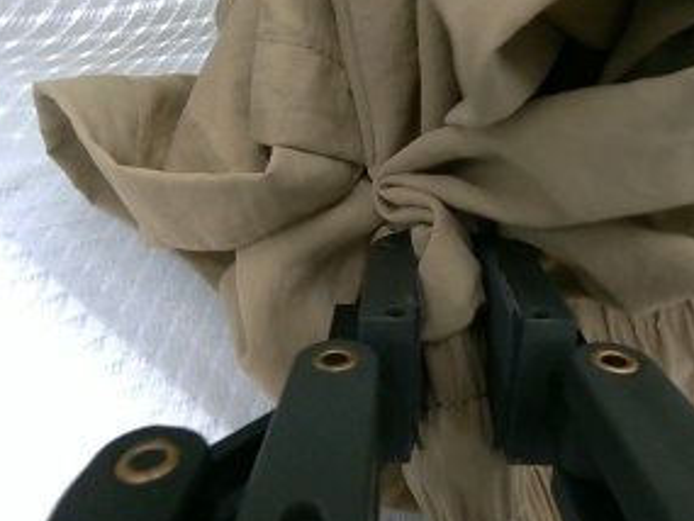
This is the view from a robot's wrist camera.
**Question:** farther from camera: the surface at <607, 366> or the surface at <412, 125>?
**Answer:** the surface at <412, 125>

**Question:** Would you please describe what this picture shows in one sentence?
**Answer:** A robotic gripper is closed around a bunched-up piece of fabric that is lying on a pale, textured surface.

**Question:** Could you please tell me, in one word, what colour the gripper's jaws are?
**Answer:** Black.

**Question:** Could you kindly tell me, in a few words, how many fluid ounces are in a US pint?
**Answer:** 16 US fluid ounces.

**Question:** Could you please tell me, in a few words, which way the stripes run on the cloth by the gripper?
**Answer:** The cloth is plain, not striped.

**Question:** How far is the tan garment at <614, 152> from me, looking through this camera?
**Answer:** 3 in

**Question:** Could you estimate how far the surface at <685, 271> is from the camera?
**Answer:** 3 in

